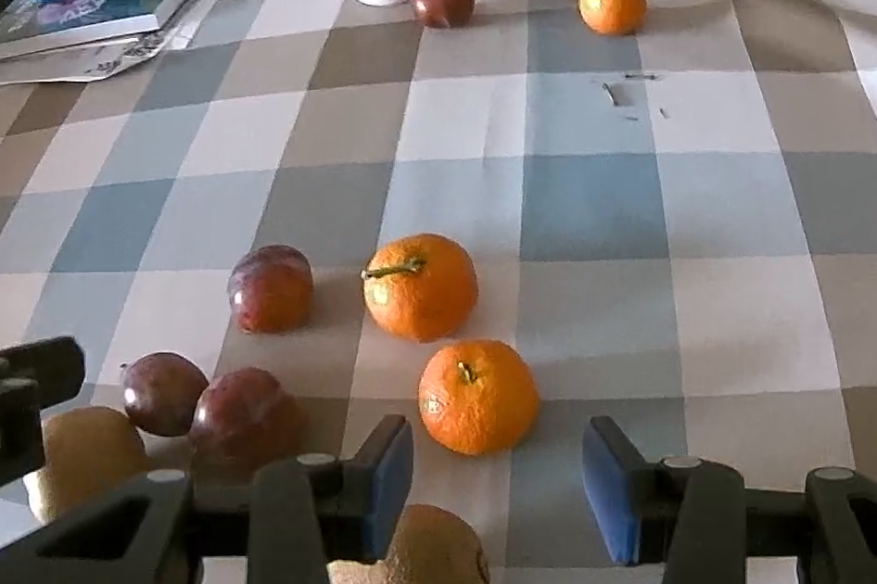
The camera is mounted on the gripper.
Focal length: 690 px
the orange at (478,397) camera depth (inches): 9
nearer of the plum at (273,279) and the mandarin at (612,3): plum
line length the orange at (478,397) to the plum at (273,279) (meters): 0.10
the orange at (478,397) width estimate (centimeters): 4
